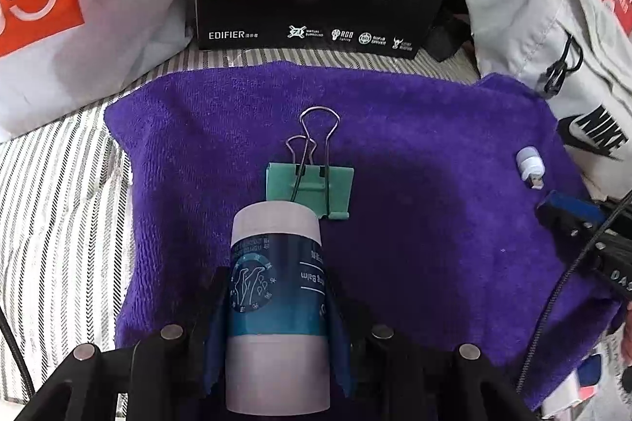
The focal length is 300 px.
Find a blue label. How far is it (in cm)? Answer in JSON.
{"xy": [279, 283], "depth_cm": 9.1}
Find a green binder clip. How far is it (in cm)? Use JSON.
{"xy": [322, 187], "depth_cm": 14.0}
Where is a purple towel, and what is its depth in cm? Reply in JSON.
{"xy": [443, 244], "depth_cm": 14.8}
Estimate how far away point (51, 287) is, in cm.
11.8
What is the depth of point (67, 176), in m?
0.151
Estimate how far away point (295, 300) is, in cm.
8.9
